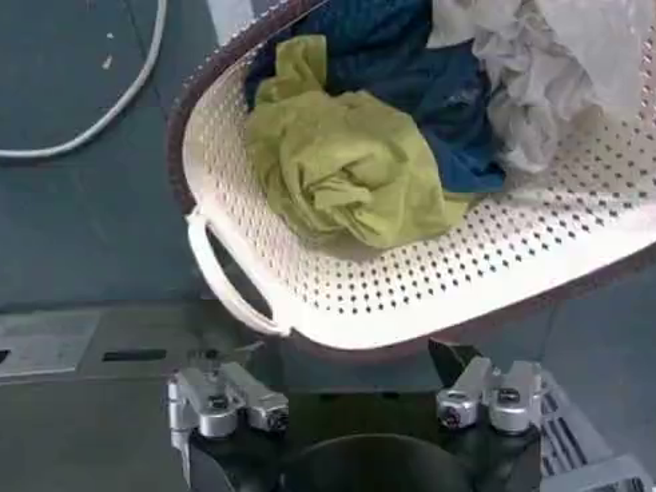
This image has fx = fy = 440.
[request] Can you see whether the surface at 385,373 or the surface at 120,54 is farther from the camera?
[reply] surface at 385,373
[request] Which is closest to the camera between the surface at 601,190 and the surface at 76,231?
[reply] surface at 601,190
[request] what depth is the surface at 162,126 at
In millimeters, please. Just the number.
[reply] 552
